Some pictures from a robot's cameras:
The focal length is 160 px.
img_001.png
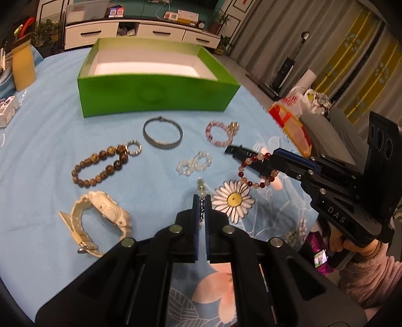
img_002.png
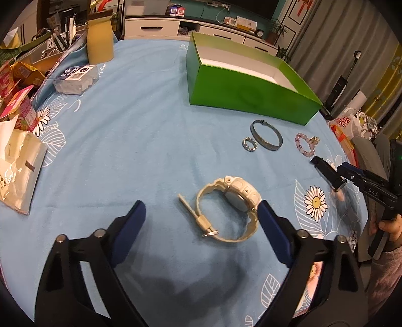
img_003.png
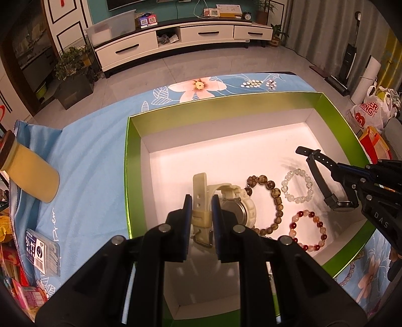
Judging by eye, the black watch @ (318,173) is 5.4 inches from the camera.
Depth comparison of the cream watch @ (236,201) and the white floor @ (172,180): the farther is the white floor.
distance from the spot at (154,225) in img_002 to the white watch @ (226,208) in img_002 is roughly 3.0 inches
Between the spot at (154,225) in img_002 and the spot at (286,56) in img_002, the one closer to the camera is the spot at (154,225) in img_002.
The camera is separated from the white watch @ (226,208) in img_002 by 6.1 inches.
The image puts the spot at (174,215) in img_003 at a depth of 3.6 inches.
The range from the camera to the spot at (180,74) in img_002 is 10.8 inches.
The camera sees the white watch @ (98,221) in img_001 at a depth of 4.9 inches.
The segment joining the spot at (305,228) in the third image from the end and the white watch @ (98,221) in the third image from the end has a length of 13.0 inches.
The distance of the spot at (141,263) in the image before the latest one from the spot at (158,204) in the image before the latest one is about 2.4 inches.
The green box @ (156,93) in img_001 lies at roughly 8.3 inches from the camera.
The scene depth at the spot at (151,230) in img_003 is 2.9 inches.
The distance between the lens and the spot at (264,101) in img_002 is 9.3 inches.
